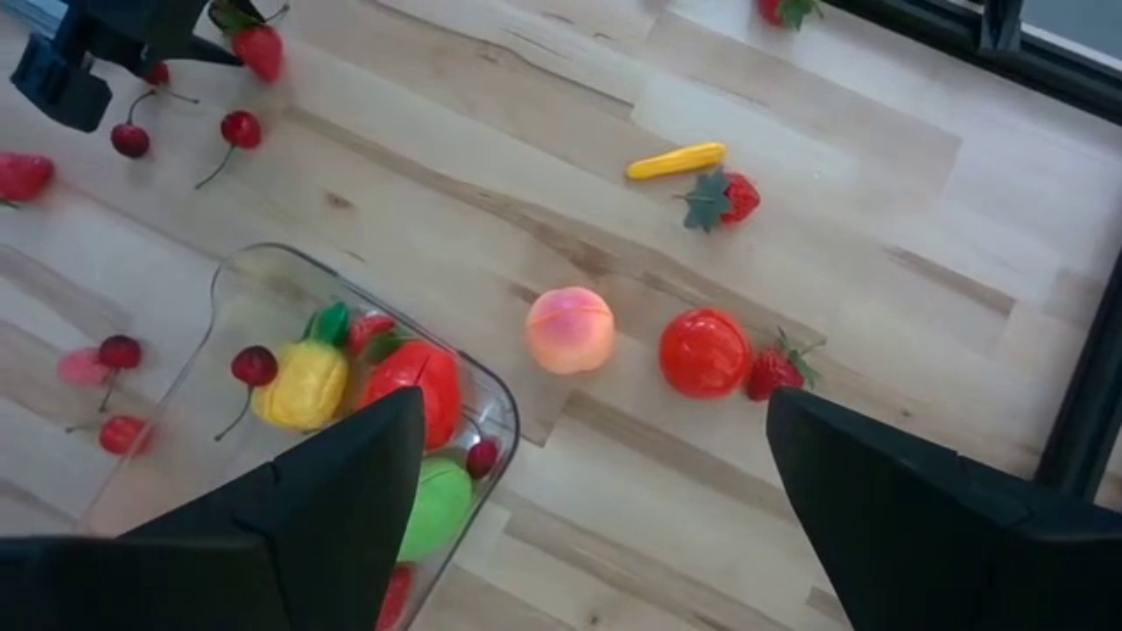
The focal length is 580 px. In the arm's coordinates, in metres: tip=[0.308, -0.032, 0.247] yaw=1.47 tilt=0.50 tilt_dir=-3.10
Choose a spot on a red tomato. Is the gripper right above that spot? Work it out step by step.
Red tomato: at (703, 344)
Going straight down, the gripper lands at: (605, 395)
Offset right in the picture ≈ 0.056 m
Offset up in the picture ≈ 0.030 m
Picture right, in the arm's axes = (cos(yaw), sin(yaw)) = (cos(1.47), sin(1.47)) = (0.101, 0.995)
Picture up, in the arm's axes = (-sin(yaw), cos(yaw)) = (-0.995, 0.101)
Move = offset right × picture right + offset up × picture up = 0.056 × (0.101, 0.995) + 0.030 × (-0.995, 0.101) = (-0.024, 0.059) m
Target = tip + move = (0.308, -0.032) + (-0.024, 0.059) = (0.284, 0.027) m
Length of the move = √((-0.024)² + 0.059²) = 0.064 m
Lined up (within 0.02 m)? 0.064 ≥ 0.02, so no
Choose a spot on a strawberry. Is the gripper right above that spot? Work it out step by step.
Strawberry: at (781, 368)
Going straight down, the gripper lands at: (605, 395)
Offset right in the picture ≈ 0.103 m
Offset up in the picture ≈ 0.016 m
Picture right, in the arm's axes = (cos(yaw), sin(yaw)) = (cos(1.47), sin(1.47)) = (0.101, 0.995)
Picture up, in the arm's axes = (-sin(yaw), cos(yaw)) = (-0.995, 0.101)
Move = offset right × picture right + offset up × picture up = 0.103 × (0.101, 0.995) + 0.016 × (-0.995, 0.101) = (-0.006, 0.104) m
Target = tip + move = (0.308, -0.032) + (-0.006, 0.104) = (0.302, 0.072) m
Length of the move = √((-0.006)² + 0.104²) = 0.104 m
Lined up (within 0.02 m)? 0.104 ≥ 0.02, so no
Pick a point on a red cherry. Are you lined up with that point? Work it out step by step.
Red cherry: at (123, 430)
Going straight down, the gripper lands at: (605, 395)
Offset right in the picture ≈ -0.301 m
Offset up in the picture ≈ -0.023 m
Picture right, in the arm's axes = (cos(yaw), sin(yaw)) = (cos(1.47), sin(1.47)) = (0.101, 0.995)
Picture up, in the arm's axes = (-sin(yaw), cos(yaw)) = (-0.995, 0.101)
Move = offset right × picture right + offset up × picture up = -0.301 × (0.101, 0.995) + (-0.023) × (-0.995, 0.101) = (-0.008, -0.302) m
Target = tip + move = (0.308, -0.032) + (-0.008, -0.302) = (0.300, -0.334) m
Length of the move = √((-0.008)² + (-0.302)²) = 0.302 m
Lined up (within 0.02 m)? 0.302 ≥ 0.02, so no
